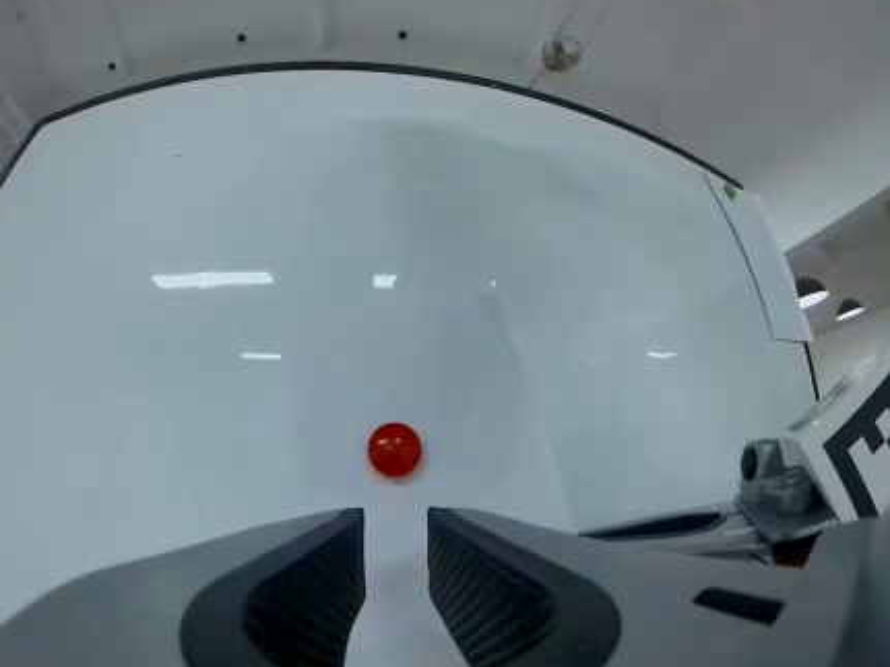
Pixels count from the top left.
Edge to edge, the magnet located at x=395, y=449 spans 1.2 in.
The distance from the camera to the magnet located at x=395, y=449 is 6.5 in.
